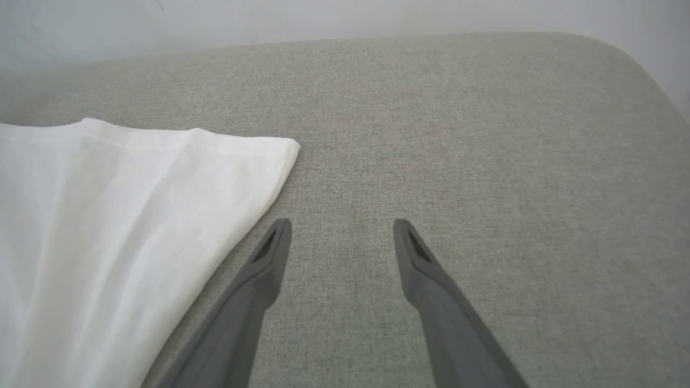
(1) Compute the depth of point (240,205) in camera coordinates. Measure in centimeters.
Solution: 16.1 cm.
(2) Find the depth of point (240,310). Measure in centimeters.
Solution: 6.8 cm.
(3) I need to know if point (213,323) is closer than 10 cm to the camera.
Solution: Yes.
